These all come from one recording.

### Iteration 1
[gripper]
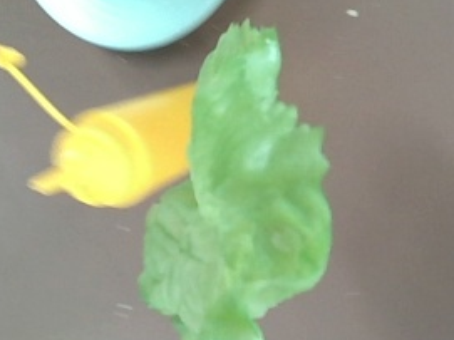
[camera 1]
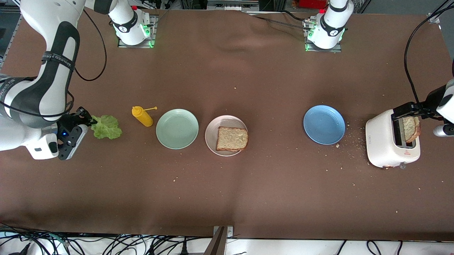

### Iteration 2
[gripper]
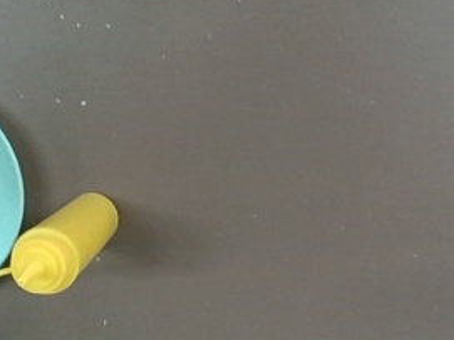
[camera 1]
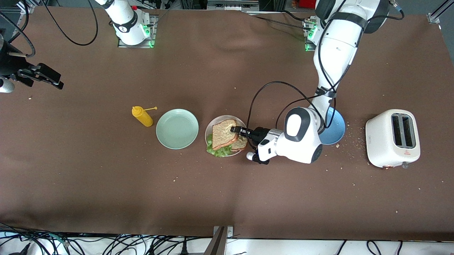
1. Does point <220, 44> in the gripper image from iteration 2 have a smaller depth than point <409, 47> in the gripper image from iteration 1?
no
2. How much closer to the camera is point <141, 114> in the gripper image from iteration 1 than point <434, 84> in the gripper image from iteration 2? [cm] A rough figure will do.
23 centimeters
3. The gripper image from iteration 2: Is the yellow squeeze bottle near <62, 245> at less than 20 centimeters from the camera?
no
